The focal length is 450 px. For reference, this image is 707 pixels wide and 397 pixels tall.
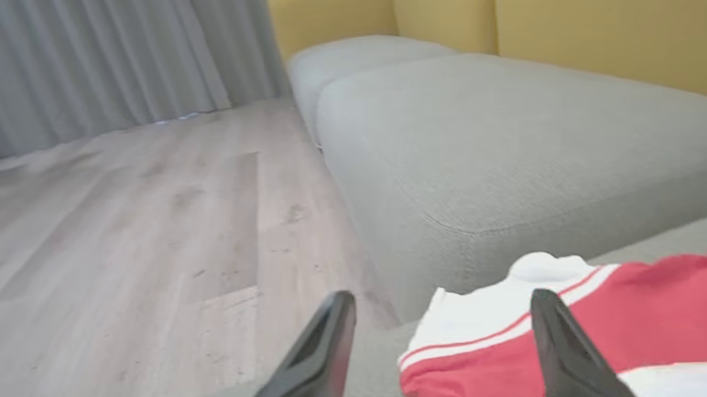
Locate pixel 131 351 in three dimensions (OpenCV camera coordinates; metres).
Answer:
(-0.454, 0.318, 0.971)

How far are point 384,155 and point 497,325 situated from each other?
48.1cm

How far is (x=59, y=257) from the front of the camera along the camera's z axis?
152.6 centimetres

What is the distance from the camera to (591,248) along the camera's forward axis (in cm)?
42.9

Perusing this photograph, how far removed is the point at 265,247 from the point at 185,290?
0.226 meters

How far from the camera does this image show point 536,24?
1.201m

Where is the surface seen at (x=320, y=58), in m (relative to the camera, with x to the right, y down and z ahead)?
(-0.123, -0.562, 1.971)

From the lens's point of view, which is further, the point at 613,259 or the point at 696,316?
the point at 613,259

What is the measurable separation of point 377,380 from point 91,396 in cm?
84.6

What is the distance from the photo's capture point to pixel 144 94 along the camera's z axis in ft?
10.882

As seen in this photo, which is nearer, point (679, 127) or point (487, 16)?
point (679, 127)

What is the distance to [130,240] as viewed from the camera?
1.527 meters

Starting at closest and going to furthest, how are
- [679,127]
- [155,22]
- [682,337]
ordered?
1. [682,337]
2. [679,127]
3. [155,22]

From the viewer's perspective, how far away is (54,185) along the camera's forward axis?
2.363 m

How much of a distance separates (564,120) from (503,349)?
0.469 metres

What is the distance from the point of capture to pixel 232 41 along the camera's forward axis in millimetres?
3318

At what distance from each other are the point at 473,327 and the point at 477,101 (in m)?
0.591

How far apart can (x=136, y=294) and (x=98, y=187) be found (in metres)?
1.144

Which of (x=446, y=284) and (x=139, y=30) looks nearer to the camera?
(x=446, y=284)

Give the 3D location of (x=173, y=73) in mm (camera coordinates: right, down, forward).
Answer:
(-1145, -795, 3305)

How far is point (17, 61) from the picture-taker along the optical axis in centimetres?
317.2

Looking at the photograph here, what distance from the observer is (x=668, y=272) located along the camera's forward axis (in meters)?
0.237

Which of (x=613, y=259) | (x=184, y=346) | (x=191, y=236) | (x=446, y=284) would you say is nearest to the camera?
(x=613, y=259)
